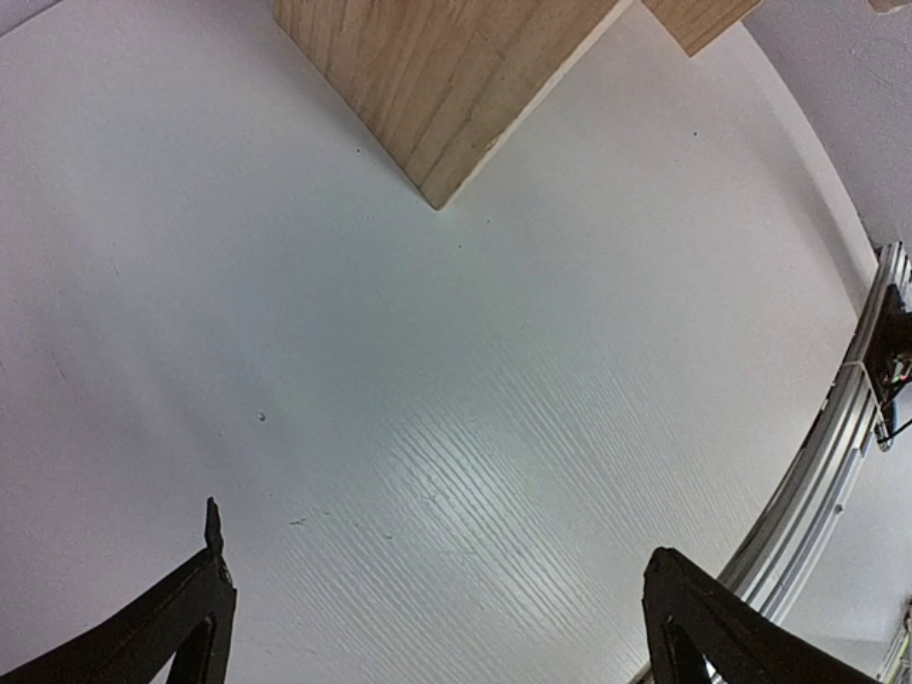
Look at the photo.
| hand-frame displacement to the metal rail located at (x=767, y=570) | 11.8 in to the right / 10.2 in down / 6.2 in forward |
